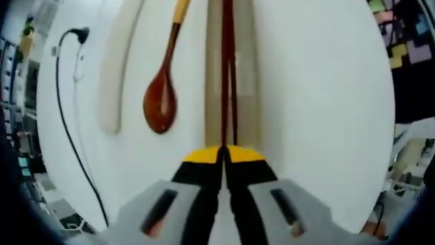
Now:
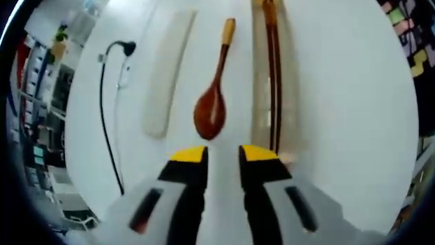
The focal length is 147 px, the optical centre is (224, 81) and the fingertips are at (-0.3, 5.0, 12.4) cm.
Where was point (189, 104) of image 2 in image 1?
[139, 94]
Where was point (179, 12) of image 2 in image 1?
out of view
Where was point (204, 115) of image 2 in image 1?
[155, 107]
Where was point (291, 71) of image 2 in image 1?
[252, 52]
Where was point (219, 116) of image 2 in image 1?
[170, 107]
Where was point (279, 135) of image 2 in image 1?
[236, 125]
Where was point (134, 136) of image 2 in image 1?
[93, 133]
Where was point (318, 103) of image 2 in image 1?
[283, 89]
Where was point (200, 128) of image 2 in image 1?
[151, 121]
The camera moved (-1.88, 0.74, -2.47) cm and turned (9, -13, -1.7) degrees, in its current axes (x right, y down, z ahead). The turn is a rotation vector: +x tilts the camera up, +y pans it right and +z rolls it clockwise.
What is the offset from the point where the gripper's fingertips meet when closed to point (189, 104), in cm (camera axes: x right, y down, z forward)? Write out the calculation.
In image 1: (139, 94)
Lens distortion: too large to triangulate
Estimated depth ≈ 19.3 cm
Right of the camera ≈ -4.8 cm
Down from the camera ≈ 3.1 cm
From the fingertips = (right, down, depth) - fingertips = (-4.8, 3.1, 19.3) - (-0.3, 5.0, 12.4) = (-4.5, -1.9, 6.9) cm
Is that point where the fingertips would close? no
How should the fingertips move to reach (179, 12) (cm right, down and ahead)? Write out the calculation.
In image 1: out of view, so can't triangulate
Estimated depth ≈ 27.3 cm
Right of the camera ≈ -9.6 cm
Down from the camera ≈ -14.3 cm
From the fingertips = (right, down, depth) - fingertips = (-9.6, -14.3, 27.3) - (-0.3, 5.0, 12.4) = (-9.3, -19.3, 14.9) cm
Is that point where the fingertips would close? no
